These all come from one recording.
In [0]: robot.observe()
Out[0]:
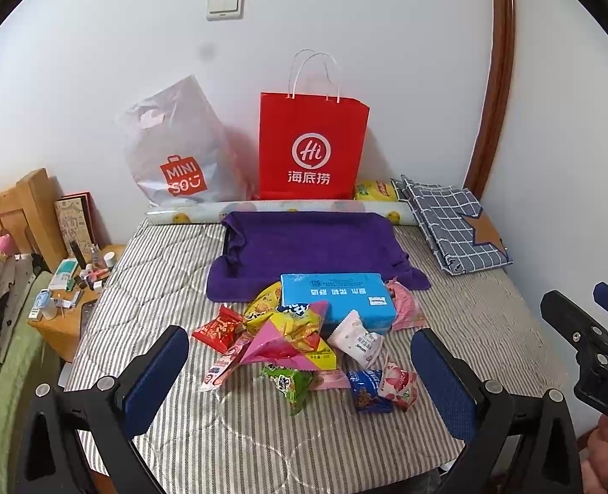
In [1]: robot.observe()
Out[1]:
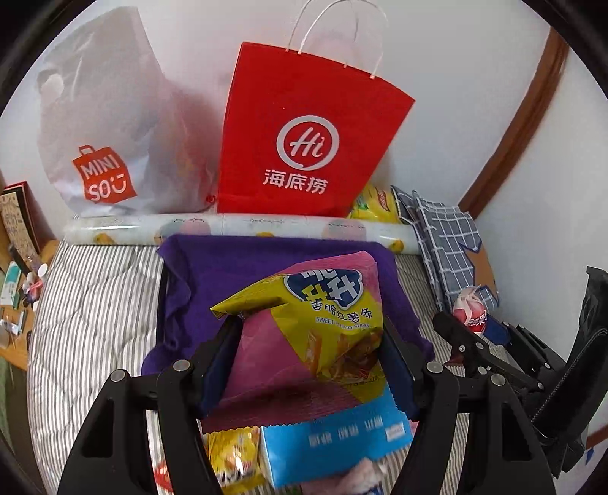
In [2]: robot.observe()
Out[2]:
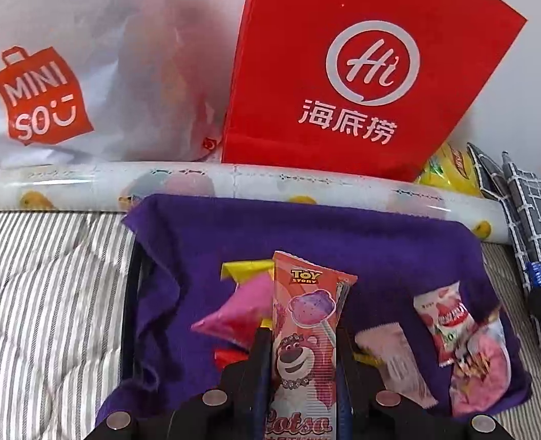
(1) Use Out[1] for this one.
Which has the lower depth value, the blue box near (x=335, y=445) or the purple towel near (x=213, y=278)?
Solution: Going with the blue box.
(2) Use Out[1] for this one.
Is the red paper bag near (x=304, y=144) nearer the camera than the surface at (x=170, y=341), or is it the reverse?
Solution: That would be the surface at (x=170, y=341).
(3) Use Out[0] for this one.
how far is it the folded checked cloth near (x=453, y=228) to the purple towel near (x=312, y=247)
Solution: Just about 0.366 m.
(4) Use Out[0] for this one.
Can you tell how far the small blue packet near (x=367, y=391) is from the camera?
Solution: The camera is 0.282 m from the small blue packet near (x=367, y=391).
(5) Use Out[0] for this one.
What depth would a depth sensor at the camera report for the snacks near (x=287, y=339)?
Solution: Close to 0.254 m.
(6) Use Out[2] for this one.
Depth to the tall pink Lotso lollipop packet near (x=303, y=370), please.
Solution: Estimated at 0.092 m.
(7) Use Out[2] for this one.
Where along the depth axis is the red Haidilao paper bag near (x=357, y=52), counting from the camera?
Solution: The depth is 0.233 m.
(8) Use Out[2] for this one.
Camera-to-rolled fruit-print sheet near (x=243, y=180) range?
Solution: The camera is 0.265 m from the rolled fruit-print sheet near (x=243, y=180).
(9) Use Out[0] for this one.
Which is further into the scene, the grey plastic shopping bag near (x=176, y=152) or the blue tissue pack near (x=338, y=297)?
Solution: The grey plastic shopping bag sits farther back.
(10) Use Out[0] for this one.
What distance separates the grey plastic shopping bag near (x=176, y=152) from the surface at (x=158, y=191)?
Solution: It's about 0.110 m.
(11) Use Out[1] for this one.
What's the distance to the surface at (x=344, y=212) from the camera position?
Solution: Depth: 0.404 m.
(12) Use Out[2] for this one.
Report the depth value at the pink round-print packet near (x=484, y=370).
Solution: I'd say 0.176 m.
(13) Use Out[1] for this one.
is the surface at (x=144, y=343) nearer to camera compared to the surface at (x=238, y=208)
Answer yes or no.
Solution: Yes.
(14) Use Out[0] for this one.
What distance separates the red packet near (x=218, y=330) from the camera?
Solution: Its depth is about 0.324 m.
